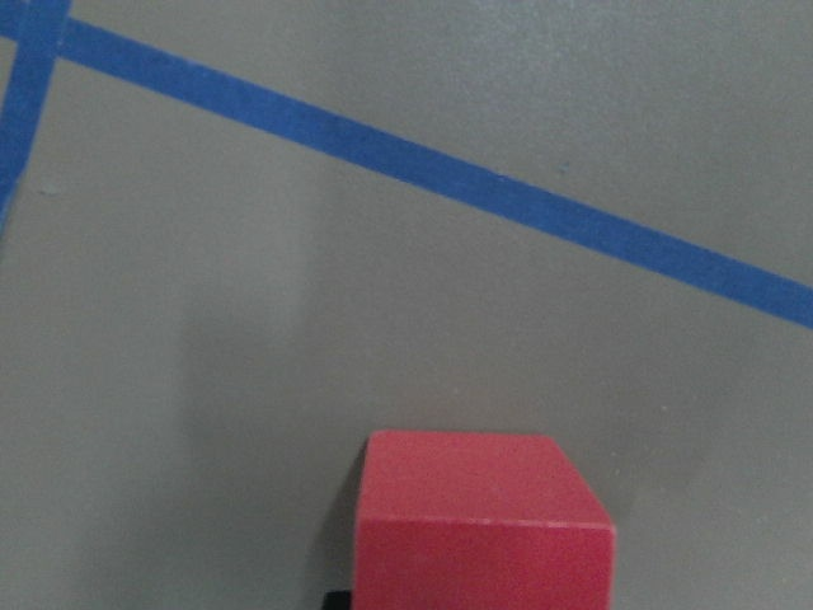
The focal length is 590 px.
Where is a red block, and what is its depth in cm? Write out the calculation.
Location: (475, 521)
Edge pixels: (357, 520), (610, 520)
Span in the image = 610 - 357 = 253 px
Physical span ≈ 4.8 cm
Depth = focal length × physical span / span in the image = 590 × 4.8 / 253 = 11.2 cm
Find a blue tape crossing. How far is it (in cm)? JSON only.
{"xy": [94, 47], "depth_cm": 14.7}
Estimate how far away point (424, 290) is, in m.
0.154
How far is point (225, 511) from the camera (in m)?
0.161
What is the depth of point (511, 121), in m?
0.149
